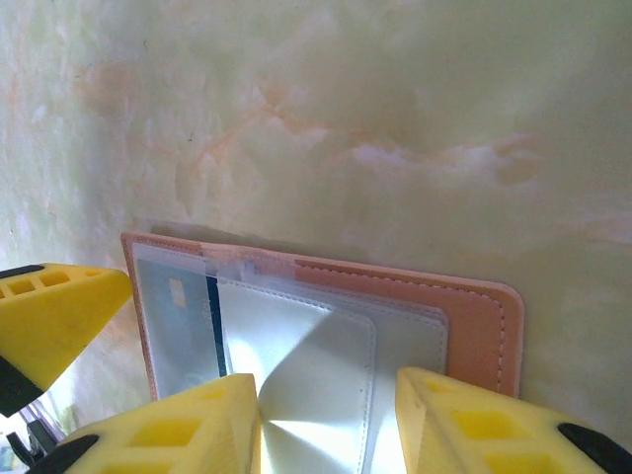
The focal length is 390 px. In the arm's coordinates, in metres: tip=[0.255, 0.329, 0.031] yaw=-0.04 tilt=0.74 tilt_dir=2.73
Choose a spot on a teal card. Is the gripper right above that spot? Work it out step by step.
Teal card: pixel (179, 337)
Going straight down, the gripper lands at: (360, 364)
Gap right in the image ≈ -0.089 m
Gap up in the image ≈ -0.017 m, after correcting for the viewing angle (in raw pixels, the point is above the landing spot)
Image right, in the arm's axes = (cos(yaw), sin(yaw)) = (cos(-0.04), sin(-0.04)) = (0.999, -0.040)
Image up, in the arm's axes = (-sin(yaw), cos(yaw)) = (0.040, 0.999)
Move = gap right * image right + gap up * image up = -0.089 * (0.999, -0.040) + (-0.017) * (0.040, 0.999) = (-0.090, -0.013) m
Target = tip + move = (0.255, 0.329) + (-0.090, -0.013) = (0.165, 0.316) m
Distance to move = sqrt((-0.090)^2 + (-0.013)^2) = 0.091 m
Lined up (within 0.02 m)? 0.091 >= 0.02, so no
